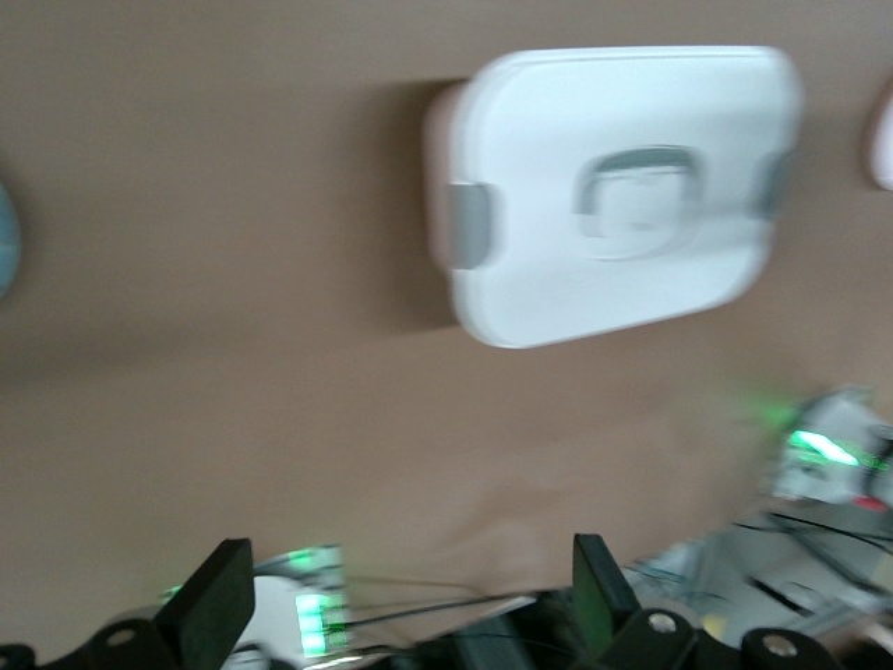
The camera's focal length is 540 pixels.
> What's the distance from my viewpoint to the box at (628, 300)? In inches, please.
20.2 inches.
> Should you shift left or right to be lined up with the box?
Right.
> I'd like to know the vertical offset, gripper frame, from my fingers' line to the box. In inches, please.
2.7 inches up.
